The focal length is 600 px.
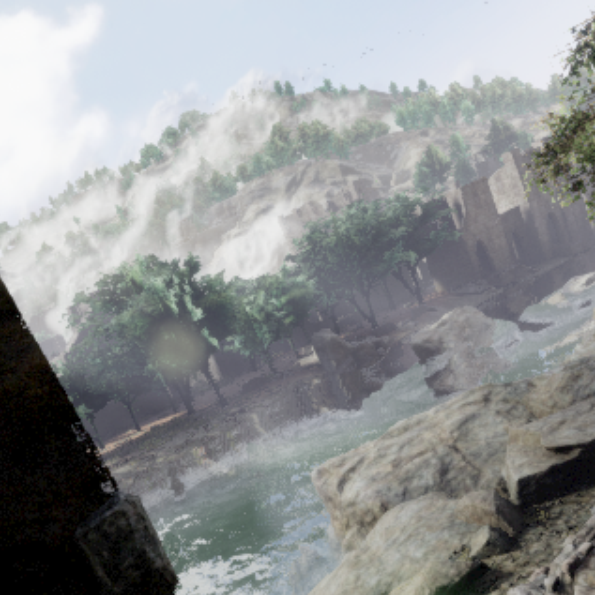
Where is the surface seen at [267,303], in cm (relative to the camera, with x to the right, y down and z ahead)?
(-263, 71, 5121)

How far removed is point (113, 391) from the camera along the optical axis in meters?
45.9

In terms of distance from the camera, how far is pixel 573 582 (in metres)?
8.25

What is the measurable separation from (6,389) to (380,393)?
3564cm

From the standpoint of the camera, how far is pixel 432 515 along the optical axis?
13007 millimetres

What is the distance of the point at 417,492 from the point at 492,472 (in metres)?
1.90

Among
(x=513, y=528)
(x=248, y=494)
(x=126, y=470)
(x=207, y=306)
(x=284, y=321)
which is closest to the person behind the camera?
(x=513, y=528)

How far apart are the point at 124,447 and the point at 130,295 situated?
37.7 ft

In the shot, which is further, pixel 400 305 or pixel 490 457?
pixel 400 305

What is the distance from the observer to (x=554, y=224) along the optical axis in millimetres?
76824

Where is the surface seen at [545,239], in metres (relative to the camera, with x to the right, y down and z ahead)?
(27.66, -5.77, 74.57)

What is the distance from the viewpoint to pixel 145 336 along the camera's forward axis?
4211 cm

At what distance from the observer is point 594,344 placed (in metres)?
21.6

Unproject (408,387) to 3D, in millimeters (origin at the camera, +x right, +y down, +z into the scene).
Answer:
(6717, 5706, 37569)

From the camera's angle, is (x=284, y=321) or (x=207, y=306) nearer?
(x=207, y=306)

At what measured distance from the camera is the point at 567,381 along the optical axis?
1652cm

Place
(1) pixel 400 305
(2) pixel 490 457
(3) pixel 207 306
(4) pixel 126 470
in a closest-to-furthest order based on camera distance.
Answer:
(2) pixel 490 457, (4) pixel 126 470, (3) pixel 207 306, (1) pixel 400 305

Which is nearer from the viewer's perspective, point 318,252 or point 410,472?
point 410,472

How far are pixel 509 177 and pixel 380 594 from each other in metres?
70.0

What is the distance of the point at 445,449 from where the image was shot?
1630cm

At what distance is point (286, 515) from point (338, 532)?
7440mm

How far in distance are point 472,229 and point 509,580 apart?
62.2 m

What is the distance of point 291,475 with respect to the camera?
28864mm
